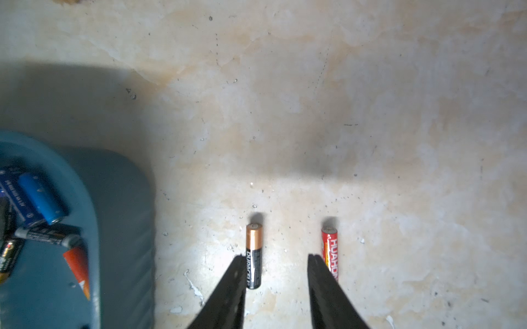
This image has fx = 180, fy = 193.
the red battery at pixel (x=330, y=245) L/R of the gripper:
right
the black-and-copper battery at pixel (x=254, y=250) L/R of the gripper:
left
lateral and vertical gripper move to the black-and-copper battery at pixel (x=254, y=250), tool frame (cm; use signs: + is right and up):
(-1.6, -4.0)
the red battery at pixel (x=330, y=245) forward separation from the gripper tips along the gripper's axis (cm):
4.6
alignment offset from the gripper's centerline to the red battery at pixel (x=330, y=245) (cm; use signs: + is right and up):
(4.6, -3.8)
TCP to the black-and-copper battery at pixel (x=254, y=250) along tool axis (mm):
42
